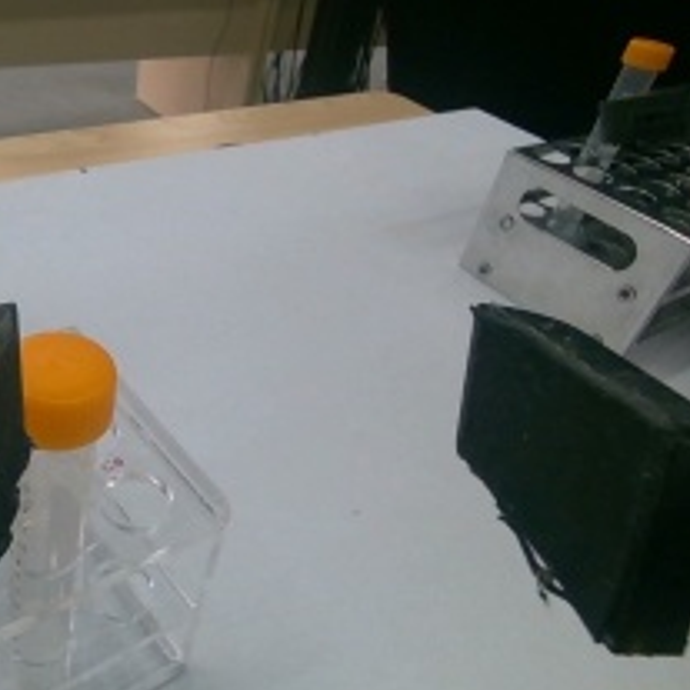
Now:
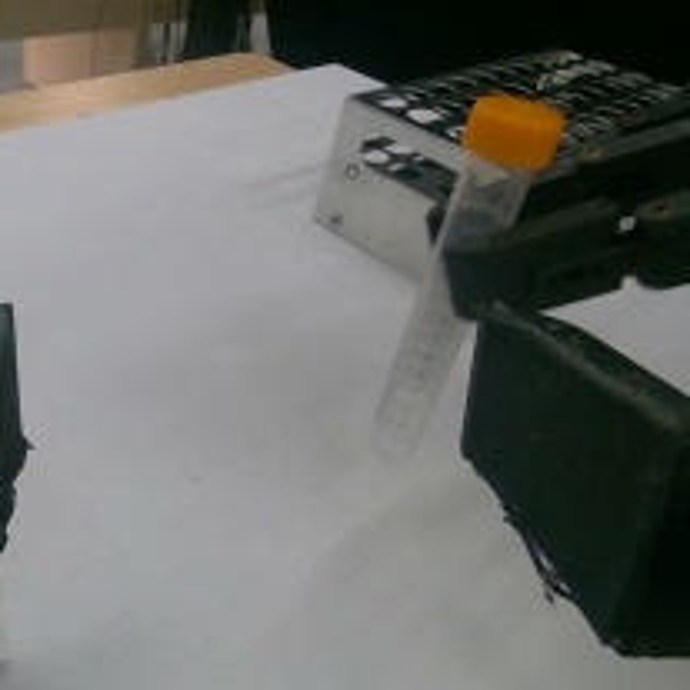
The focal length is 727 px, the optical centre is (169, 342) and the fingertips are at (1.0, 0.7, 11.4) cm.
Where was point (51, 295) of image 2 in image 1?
[212, 324]
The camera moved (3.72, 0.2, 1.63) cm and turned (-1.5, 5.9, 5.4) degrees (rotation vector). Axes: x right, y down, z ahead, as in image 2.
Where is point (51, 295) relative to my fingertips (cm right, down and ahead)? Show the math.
Same point in image 1: (212, 324)
Lens distortion: small
Without the rotation = (212, 324) rotated by (1.5, -5.9, -5.4) degrees = (134, 305)
Parallax in x = 134 - 51 = 83 px
Pixels from centre = 134 - 169 = -35 px
Depth = (focal length * move right - pixels from centre * move ahead) / parallax = (727 * 3.72 - (-35) * 1.63) / 83 = (2704.44 - (-57.05)) / 83 = 2761.49 / 83 = 33.3 cm
Right of the camera = (x - centre x) * depth / focal length = (51 - 169) * 33.3 / 727 = -5.4 cm
Down from the camera = (y - centre y) * depth / focal length = (295 - 342) * 33.3 / 727 = -2.2 cm
From the fingertips = (right, down, depth) - fingertips = (-5.4, -2.2, 33.3) - (1.0, 0.7, 11.4) = (-6.4, -2.9, 21.9) cm
Between the fingers? no
